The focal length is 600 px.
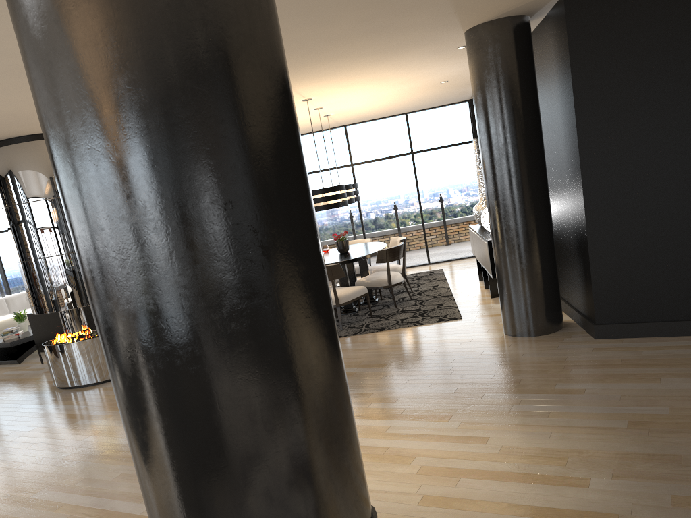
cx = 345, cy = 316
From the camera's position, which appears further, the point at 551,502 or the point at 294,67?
the point at 294,67

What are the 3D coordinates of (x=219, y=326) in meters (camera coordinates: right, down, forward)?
(-0.43, 0.03, 2.03)

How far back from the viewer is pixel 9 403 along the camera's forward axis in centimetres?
658

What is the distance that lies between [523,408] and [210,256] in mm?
2659

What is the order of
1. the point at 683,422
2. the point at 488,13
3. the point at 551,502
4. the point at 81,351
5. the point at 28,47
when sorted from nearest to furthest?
the point at 28,47 → the point at 551,502 → the point at 683,422 → the point at 488,13 → the point at 81,351

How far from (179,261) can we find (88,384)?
5.29 metres

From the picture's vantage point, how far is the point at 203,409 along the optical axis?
207cm

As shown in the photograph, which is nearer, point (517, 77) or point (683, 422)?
point (683, 422)

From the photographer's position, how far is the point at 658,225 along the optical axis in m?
4.63

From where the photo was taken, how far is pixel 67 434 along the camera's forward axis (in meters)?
5.16

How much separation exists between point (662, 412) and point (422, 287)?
5.41 meters

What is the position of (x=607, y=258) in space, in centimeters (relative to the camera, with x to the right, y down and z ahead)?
(214, -47, 486)

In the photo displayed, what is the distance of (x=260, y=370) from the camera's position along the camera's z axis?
2.10 m

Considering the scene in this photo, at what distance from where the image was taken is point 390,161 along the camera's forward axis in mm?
10740

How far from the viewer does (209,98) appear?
1926 mm

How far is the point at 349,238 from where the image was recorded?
36.5 feet

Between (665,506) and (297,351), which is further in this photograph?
(665,506)

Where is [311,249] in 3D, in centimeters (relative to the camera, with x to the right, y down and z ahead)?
(-13, -25, 222)

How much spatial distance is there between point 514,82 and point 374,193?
5.99 m

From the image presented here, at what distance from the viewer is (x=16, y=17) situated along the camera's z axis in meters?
1.89

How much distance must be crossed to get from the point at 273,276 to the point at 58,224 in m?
5.12

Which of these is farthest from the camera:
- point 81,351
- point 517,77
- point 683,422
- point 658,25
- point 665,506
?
point 81,351

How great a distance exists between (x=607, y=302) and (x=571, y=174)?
1.13m
